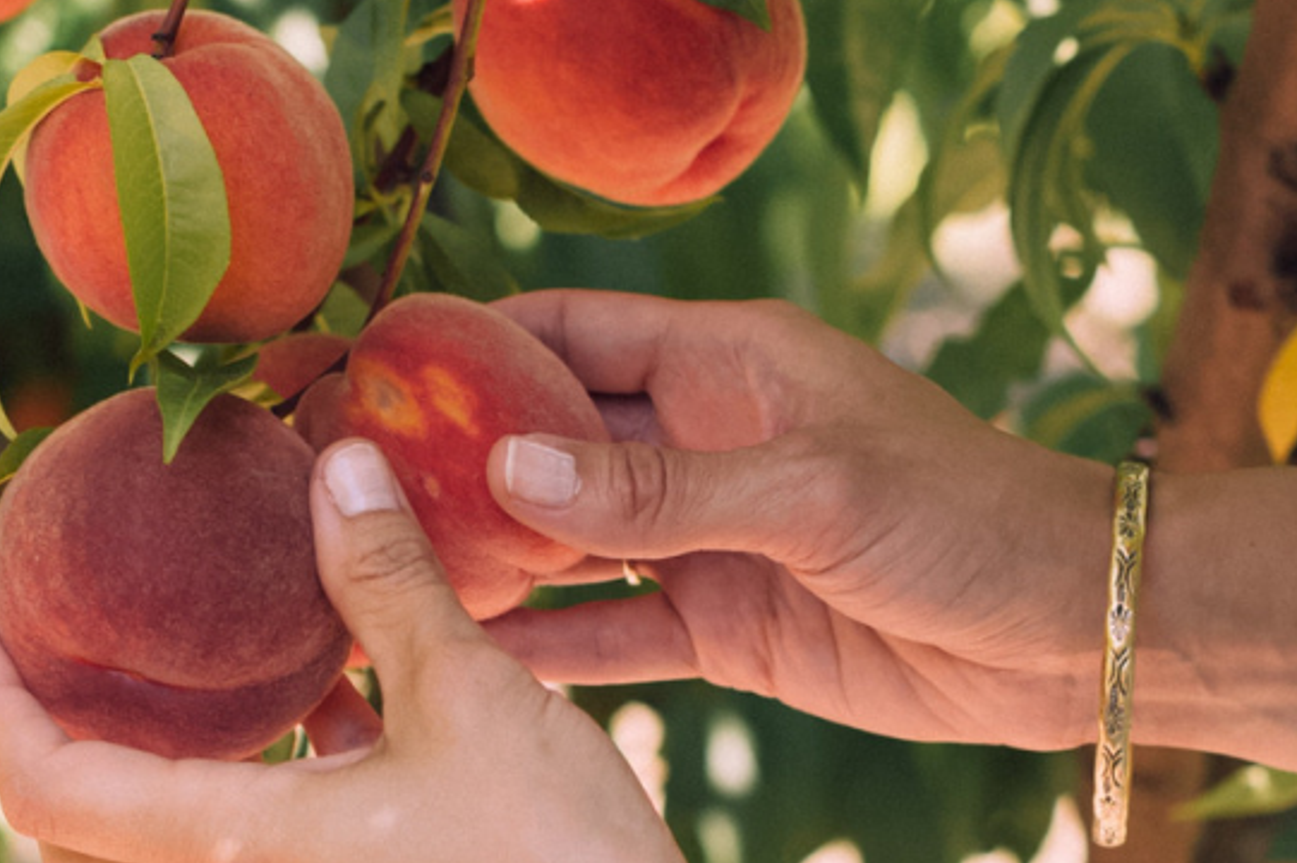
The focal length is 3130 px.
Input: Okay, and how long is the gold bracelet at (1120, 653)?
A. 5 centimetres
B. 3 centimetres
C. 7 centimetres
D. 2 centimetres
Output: C. 7 centimetres
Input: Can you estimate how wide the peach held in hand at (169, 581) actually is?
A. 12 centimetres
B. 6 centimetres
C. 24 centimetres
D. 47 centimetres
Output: B. 6 centimetres
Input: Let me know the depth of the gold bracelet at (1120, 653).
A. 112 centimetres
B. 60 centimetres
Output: B. 60 centimetres
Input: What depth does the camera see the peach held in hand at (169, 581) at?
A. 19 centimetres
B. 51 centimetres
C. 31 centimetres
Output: B. 51 centimetres
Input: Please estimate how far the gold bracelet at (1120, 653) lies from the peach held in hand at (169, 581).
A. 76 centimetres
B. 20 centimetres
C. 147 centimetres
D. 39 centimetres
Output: B. 20 centimetres
